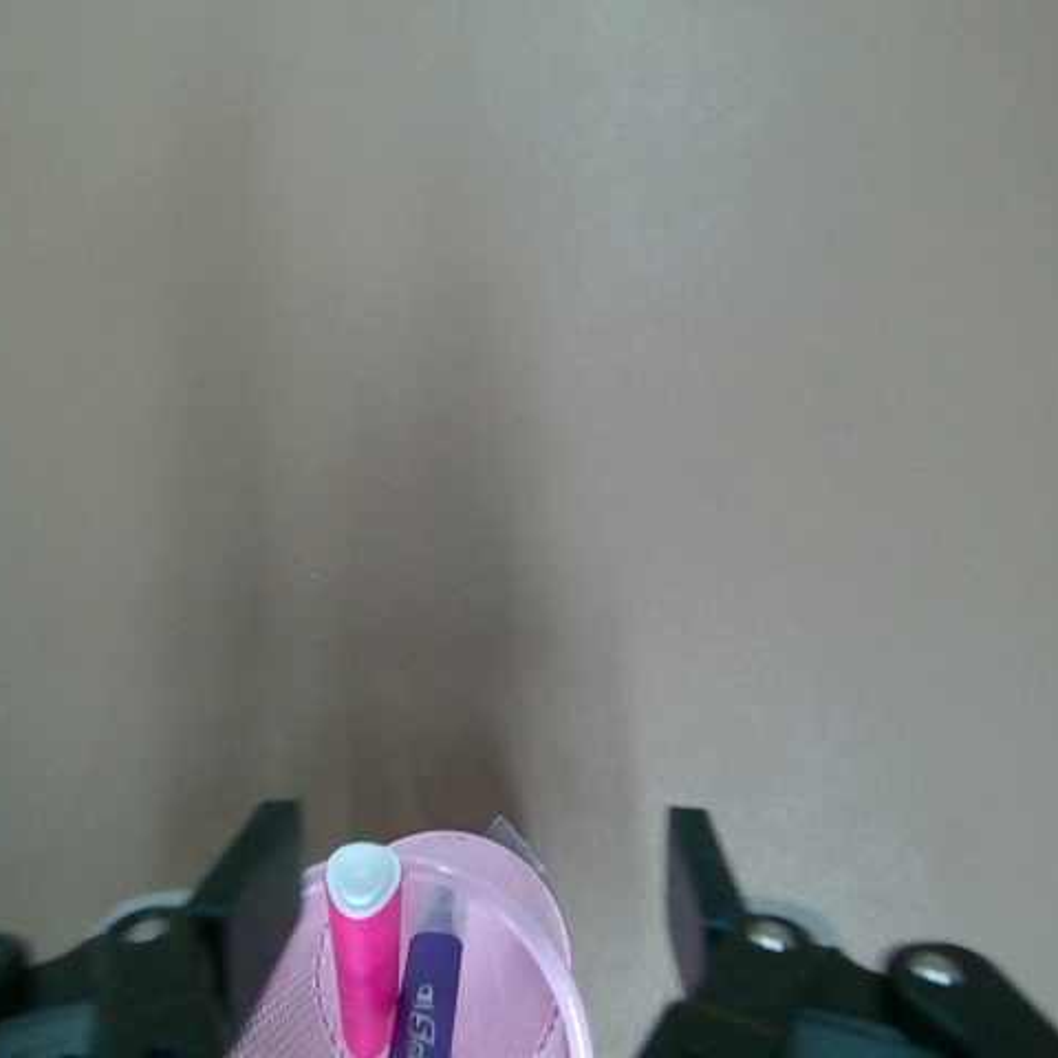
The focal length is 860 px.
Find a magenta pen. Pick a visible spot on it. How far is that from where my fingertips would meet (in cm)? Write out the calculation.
Where the fingertips would meet: pixel (489, 842), depth ≈ 16.4 cm
Magenta pen: pixel (360, 871), depth ≈ 16.8 cm
Forward = object depth - fingertip depth = 16.8 - 16.4 = 0.4 cm
Right of the fingertips ≈ -2.6 cm
Down from the fingertips ≈ 0.8 cm
Straight-line distance = sqrt(forward^2 + right^2 + down^2) = sqrt(0.4^2 + (-2.6)^2 + 0.8^2) = 2.7 cm
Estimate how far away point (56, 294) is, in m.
0.328
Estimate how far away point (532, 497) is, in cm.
30.6
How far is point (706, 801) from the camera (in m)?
0.280
